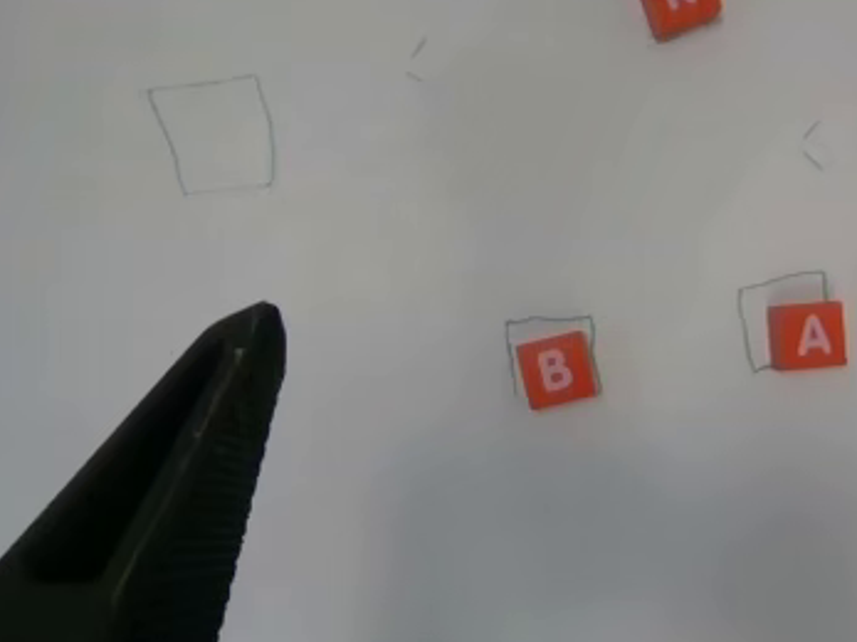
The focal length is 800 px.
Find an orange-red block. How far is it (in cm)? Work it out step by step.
Position in the image: (806, 322)
Opposite edges: (772, 338), (843, 333)
Apparent size = sqrt((843 - 772)^2 + (338 - 333)^2) = 71 px
True size: about 3.1 cm
Distance = focal length * true size / apparent size = 800 * 3.1 / 71 = 34.9 cm
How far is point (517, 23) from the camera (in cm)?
35.9
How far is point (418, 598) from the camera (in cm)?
36.5
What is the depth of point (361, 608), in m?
0.36
